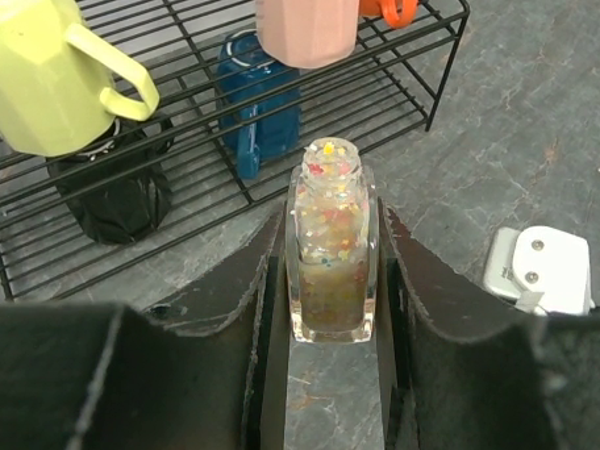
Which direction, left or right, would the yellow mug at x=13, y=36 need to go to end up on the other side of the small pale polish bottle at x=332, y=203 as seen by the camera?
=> right
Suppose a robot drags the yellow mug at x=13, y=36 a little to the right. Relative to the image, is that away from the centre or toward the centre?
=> toward the centre
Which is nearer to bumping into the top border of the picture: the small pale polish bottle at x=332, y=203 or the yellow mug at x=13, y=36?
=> the yellow mug
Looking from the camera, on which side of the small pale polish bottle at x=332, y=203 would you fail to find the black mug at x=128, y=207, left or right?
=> right
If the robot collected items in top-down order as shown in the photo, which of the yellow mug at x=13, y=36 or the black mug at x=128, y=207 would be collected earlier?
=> the yellow mug
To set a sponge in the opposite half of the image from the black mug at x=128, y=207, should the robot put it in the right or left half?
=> right
